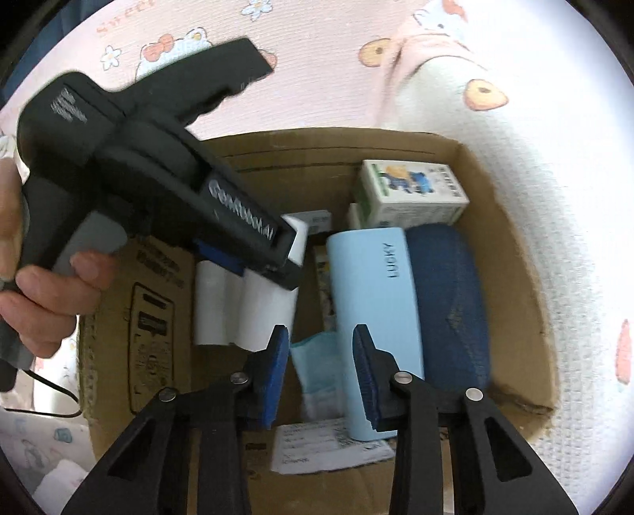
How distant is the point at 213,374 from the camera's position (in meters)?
0.23

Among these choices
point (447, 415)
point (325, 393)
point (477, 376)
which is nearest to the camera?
point (447, 415)

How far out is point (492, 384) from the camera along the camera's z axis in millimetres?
165

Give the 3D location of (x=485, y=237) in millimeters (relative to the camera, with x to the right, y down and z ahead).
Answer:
(149, -28, 180)

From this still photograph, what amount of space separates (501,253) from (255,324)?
19.9 centimetres

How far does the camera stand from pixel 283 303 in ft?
0.47

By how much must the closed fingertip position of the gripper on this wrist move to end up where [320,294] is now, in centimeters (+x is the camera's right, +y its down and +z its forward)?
(0.1, -0.7, 15.1)

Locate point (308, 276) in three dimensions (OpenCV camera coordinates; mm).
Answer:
(-12, 9, 290)

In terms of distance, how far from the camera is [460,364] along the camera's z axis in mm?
165

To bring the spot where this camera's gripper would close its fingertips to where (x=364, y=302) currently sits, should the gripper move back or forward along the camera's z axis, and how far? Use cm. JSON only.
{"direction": "forward", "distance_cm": 4.8}

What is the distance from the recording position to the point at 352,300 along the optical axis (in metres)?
0.18

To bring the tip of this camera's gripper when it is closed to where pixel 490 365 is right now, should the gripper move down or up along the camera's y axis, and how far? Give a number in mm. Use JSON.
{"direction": "down", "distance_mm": 51}

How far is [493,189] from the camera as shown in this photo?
168mm

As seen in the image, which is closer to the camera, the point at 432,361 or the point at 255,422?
the point at 255,422

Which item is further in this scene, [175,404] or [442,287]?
[442,287]

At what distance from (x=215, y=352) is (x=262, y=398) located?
19.8 cm

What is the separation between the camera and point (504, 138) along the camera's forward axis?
0.17 m

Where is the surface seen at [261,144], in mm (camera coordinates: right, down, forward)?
(-50, -108, 188)

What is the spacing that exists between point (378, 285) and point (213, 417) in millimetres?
146

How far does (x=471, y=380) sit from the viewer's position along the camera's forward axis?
15.9 cm

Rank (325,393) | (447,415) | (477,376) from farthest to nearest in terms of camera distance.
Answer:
(325,393)
(477,376)
(447,415)

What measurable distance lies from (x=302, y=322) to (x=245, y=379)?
19.1 cm

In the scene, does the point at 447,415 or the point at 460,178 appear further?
the point at 460,178

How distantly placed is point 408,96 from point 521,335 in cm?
36.7

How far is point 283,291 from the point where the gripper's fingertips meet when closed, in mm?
35

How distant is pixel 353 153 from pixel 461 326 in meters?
0.18

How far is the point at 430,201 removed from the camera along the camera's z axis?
182mm
